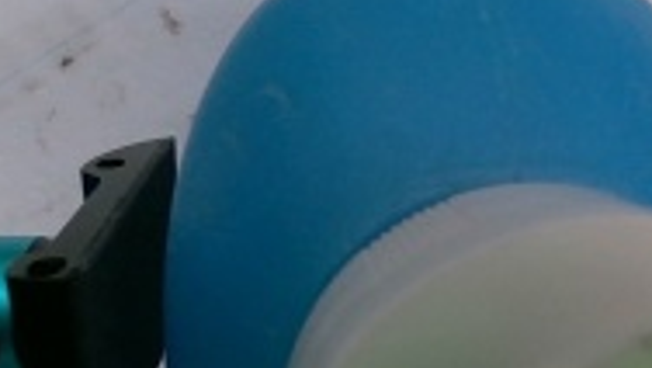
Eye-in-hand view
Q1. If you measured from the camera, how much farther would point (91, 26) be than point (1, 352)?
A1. 4.6 inches

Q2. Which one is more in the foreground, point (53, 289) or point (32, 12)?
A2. point (53, 289)

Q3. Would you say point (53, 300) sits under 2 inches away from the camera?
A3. no

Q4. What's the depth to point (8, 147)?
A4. 8.6 inches

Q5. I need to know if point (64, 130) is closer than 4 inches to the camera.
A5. no

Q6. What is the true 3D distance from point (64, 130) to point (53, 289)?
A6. 5.3 inches

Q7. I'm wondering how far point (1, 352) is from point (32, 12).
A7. 5.6 inches

